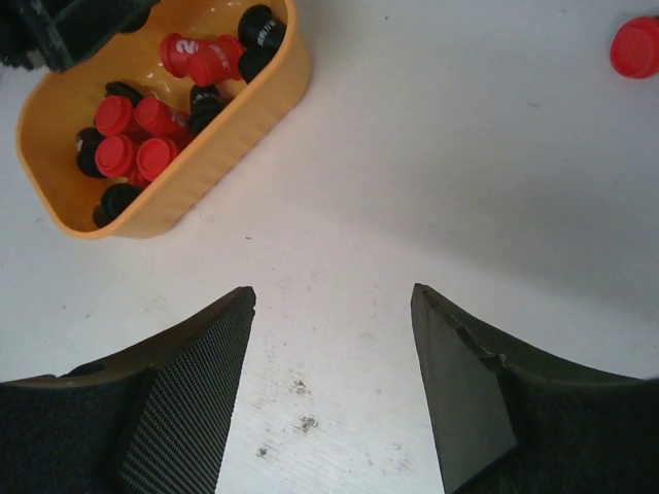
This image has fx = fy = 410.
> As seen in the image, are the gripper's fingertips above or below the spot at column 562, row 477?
Above
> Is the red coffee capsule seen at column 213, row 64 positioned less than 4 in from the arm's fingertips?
No
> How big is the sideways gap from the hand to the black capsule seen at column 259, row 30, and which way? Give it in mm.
52 mm left
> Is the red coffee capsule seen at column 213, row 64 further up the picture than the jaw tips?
Yes
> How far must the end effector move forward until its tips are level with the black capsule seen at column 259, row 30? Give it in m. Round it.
0.26 m
